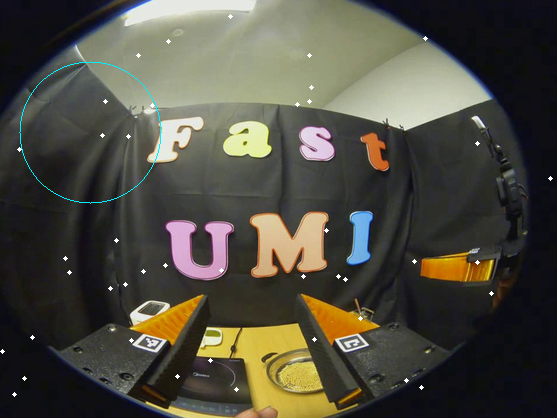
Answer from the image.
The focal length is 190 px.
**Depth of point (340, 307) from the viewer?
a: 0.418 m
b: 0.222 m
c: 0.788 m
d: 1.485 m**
c

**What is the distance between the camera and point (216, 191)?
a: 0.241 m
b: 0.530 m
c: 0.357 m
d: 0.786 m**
d

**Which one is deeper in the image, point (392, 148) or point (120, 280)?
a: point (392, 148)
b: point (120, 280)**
a

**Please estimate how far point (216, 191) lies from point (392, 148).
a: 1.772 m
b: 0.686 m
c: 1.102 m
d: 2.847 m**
c

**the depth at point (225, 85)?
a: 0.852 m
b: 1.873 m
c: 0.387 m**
b

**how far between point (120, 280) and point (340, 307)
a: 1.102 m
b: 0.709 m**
a

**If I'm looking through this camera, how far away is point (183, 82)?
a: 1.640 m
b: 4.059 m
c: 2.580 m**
a

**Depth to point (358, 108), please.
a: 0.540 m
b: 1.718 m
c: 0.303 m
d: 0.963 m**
b

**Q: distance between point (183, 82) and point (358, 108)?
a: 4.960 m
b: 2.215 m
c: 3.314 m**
b

